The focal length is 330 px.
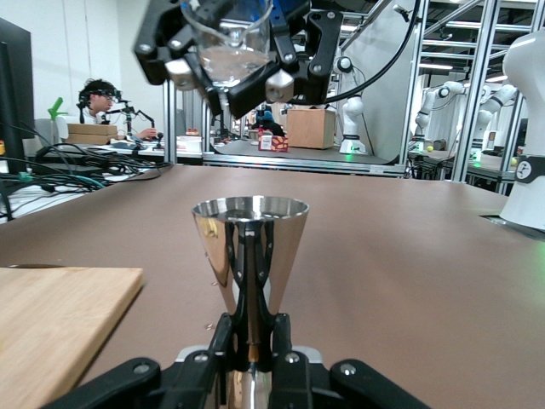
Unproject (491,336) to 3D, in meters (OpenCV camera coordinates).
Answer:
(0.200, 0.119, 0.302)

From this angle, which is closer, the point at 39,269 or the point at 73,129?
the point at 39,269

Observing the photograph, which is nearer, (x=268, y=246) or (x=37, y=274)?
(x=268, y=246)

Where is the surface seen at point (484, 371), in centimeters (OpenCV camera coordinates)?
(16.4, 12.8, 25.6)

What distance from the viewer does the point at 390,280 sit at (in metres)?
0.407

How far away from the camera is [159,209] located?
0.670m

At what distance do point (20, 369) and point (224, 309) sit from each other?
160mm

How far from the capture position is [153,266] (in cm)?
40.9

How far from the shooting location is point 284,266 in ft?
0.408

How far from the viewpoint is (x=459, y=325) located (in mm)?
318

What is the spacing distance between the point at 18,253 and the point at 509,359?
0.550 meters

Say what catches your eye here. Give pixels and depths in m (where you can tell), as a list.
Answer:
- beaker [229, 43]
- jigger [249, 247]: 0.114 m

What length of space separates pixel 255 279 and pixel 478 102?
1451 millimetres

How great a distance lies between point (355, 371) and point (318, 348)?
17.9cm

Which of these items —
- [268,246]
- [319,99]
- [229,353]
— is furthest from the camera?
[319,99]

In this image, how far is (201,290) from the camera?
0.356m

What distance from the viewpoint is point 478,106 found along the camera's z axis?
4.136 feet

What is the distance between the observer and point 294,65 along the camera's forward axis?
264 millimetres
